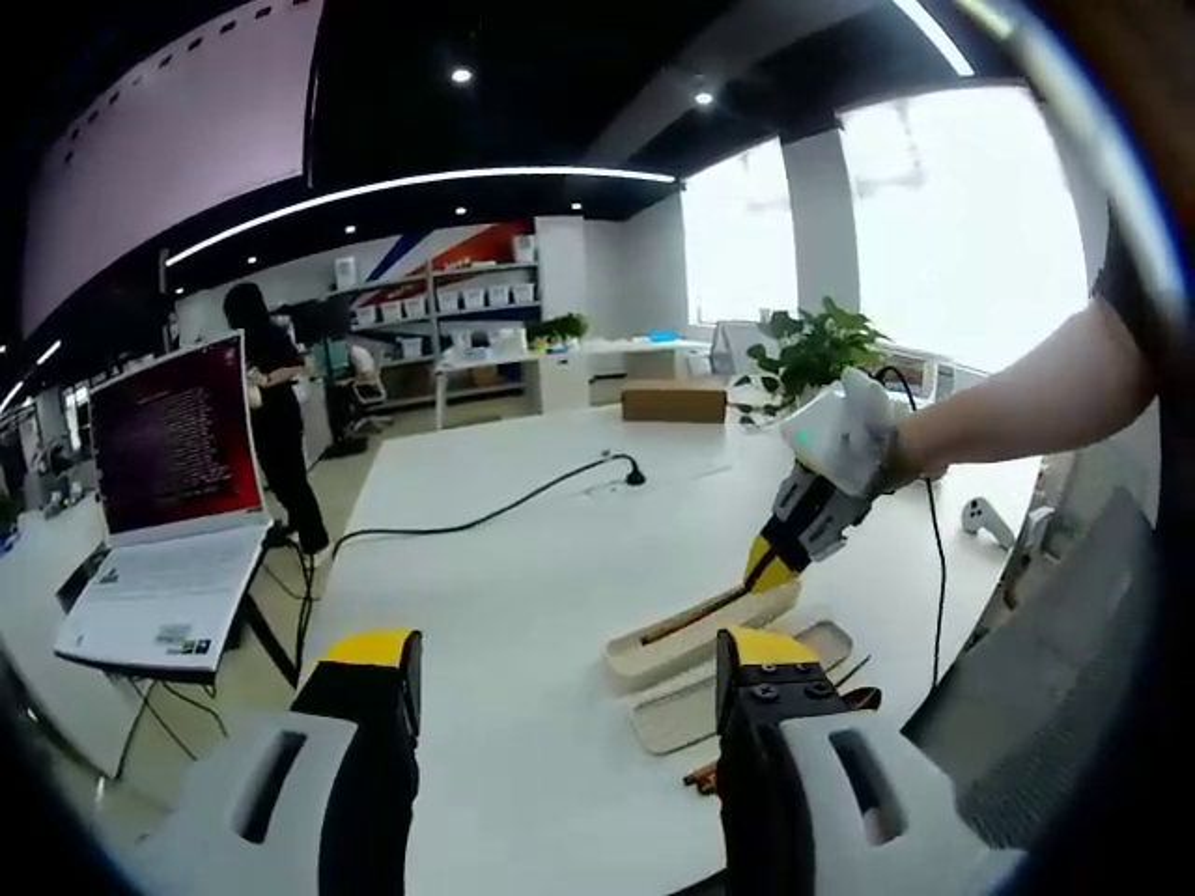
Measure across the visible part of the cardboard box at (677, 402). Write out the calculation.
Real span ≈ 29.4 cm
Endpoints: (622, 402), (725, 402)
Span in pixels = 725 - 622 = 103 px
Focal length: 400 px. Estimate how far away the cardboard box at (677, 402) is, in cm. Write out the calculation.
Distance from the camera = focal length * real span / span in pixels = 400 * 29.4 / 103 = 114.2 cm
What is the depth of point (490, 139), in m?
3.125
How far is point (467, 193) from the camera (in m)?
4.722
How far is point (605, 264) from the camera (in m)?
6.006
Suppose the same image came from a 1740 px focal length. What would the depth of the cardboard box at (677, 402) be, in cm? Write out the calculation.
Distance from the camera = focal length * real span / span in pixels = 1740 * 29.4 / 103 = 496.7 cm
